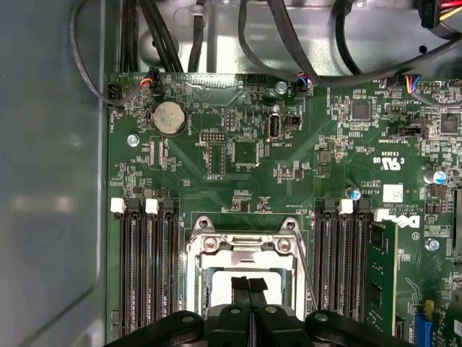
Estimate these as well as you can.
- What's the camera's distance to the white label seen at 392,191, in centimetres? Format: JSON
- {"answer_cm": 18.4}
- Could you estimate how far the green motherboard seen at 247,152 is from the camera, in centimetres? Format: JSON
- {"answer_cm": 18.4}
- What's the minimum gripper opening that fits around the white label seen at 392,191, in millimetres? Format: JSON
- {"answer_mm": 12}
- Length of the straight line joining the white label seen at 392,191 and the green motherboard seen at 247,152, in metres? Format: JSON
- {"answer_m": 0.097}
